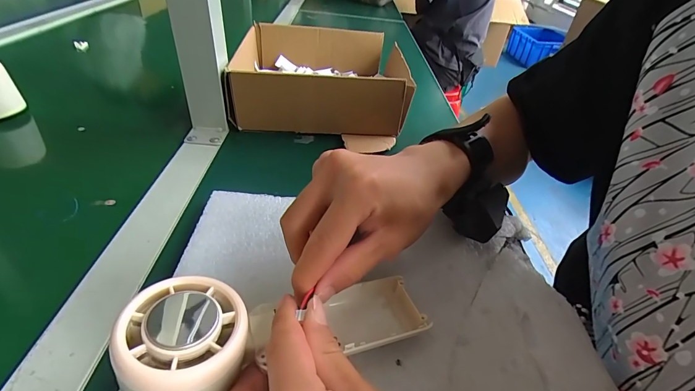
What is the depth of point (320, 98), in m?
0.449
